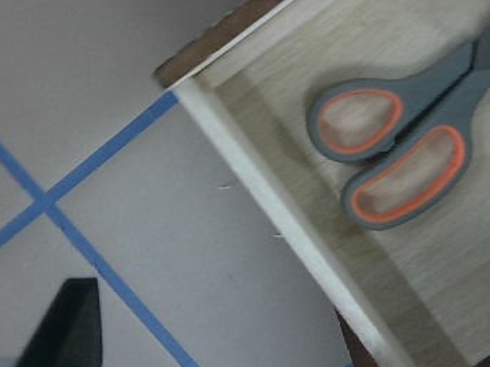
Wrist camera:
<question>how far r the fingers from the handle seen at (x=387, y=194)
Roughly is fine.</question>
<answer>0.17 m.</answer>
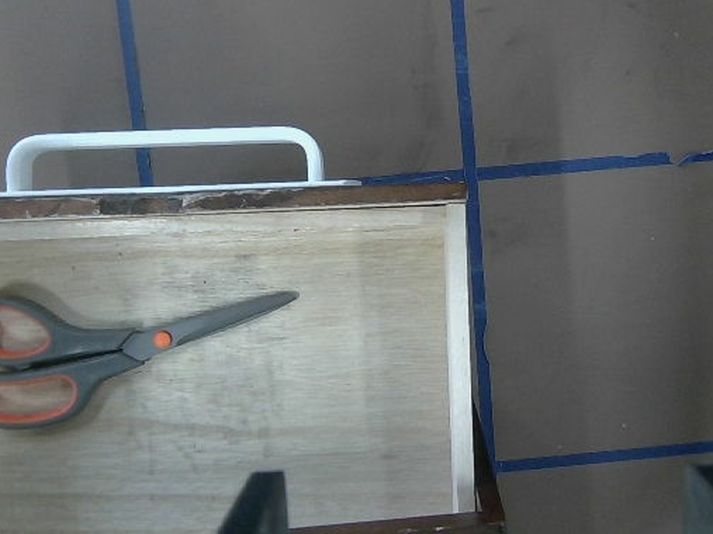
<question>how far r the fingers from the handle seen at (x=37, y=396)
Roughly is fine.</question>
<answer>0.33 m.</answer>
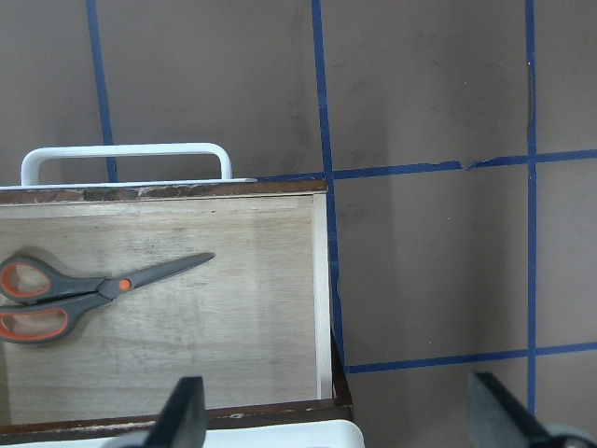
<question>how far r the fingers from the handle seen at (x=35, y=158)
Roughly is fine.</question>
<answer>0.31 m.</answer>
